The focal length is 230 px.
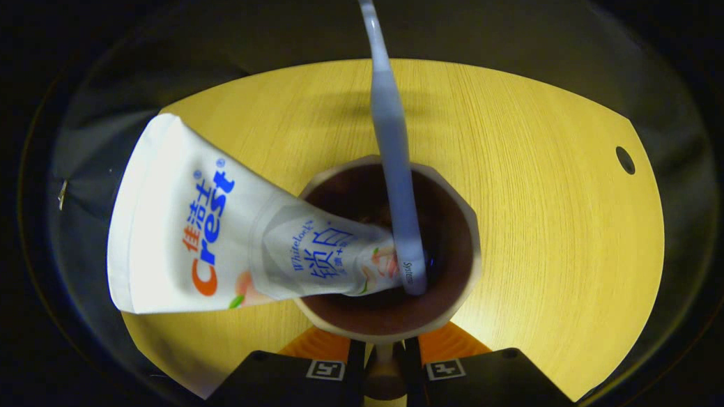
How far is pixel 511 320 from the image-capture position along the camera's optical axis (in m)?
0.134

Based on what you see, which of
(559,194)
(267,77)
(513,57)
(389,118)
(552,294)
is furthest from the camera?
(267,77)

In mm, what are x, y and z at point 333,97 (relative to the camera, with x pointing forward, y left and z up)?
(229, 35, 138)

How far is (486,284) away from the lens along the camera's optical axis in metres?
0.149

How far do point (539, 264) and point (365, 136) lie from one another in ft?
0.697

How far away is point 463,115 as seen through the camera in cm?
19.7

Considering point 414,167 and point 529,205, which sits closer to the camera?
point 414,167

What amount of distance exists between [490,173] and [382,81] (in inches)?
6.02

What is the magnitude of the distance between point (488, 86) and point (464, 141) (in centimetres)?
11.1

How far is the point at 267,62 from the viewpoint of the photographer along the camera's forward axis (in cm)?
25.2

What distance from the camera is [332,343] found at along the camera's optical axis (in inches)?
3.25

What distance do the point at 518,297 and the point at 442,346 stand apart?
0.120 m

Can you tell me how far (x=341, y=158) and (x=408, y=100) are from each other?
0.341 ft

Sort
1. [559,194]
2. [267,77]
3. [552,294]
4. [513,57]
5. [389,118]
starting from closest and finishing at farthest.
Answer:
1. [389,118]
2. [552,294]
3. [559,194]
4. [513,57]
5. [267,77]

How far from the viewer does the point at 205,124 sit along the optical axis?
259 millimetres

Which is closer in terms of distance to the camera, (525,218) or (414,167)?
(414,167)

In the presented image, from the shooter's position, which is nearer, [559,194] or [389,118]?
[389,118]

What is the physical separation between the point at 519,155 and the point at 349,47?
0.255 meters

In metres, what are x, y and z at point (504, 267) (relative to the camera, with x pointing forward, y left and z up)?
(0.150, -0.116, -0.060)

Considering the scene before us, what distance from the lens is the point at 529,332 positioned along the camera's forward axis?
0.409ft

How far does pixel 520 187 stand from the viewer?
16.6 cm

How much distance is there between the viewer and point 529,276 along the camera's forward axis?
0.466 feet

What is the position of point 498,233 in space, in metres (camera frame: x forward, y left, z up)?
(0.159, -0.113, -0.028)
